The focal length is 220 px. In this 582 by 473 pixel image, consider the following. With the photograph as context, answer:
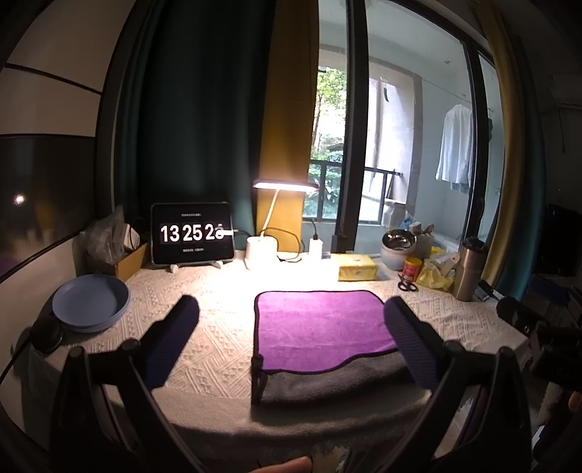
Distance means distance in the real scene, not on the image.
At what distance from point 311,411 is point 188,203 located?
614mm

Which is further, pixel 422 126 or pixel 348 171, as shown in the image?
pixel 422 126

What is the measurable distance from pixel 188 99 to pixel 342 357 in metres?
0.759

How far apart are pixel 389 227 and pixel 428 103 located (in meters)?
1.637

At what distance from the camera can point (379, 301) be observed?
50.3 centimetres

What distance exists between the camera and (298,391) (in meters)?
0.243

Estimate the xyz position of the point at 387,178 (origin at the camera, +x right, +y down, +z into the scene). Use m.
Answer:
(1.208, -0.688, 2.481)

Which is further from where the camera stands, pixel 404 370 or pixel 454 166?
pixel 454 166

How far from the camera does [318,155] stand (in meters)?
2.342

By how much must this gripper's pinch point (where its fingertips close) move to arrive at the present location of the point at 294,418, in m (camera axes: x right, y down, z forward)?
(0.006, 0.200, 0.083)

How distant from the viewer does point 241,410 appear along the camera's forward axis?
0.219 meters

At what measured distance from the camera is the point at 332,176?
8.027ft

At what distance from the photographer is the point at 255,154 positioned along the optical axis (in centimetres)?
61.9

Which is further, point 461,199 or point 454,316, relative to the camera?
point 461,199

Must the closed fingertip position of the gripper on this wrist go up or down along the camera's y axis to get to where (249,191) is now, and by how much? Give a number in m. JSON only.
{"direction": "up", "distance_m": 0.168}

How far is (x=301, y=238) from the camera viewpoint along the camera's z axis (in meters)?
0.719

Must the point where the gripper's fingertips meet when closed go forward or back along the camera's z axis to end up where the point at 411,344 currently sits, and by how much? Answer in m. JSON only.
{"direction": "back", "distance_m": 0.054}

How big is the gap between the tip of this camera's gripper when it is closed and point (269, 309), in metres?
0.349

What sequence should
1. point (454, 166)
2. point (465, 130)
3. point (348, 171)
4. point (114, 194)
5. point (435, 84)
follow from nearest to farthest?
point (114, 194) → point (348, 171) → point (465, 130) → point (454, 166) → point (435, 84)

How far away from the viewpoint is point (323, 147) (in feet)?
7.606

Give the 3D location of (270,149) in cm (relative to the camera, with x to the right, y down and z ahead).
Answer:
(-5.4, -24.3, 60.1)

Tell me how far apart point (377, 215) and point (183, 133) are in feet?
8.017

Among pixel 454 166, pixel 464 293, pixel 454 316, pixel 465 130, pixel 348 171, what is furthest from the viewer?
pixel 454 166

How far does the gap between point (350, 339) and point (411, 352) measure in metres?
0.336

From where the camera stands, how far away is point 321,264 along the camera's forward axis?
681mm

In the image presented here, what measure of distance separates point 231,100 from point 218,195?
294 millimetres

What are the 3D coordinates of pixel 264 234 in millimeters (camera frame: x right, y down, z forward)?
(-76, -3, 703)
